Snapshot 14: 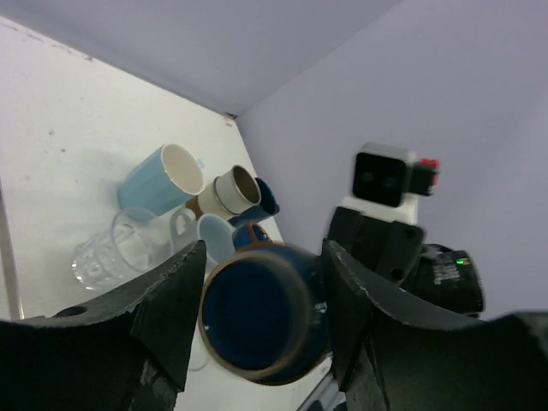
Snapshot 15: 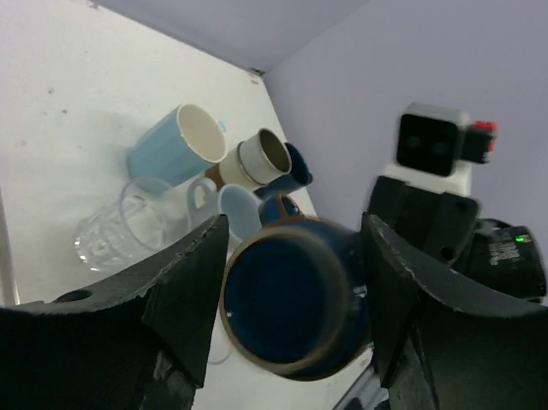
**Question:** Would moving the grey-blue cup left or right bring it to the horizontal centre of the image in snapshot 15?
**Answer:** right

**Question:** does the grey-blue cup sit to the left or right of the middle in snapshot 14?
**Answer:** left

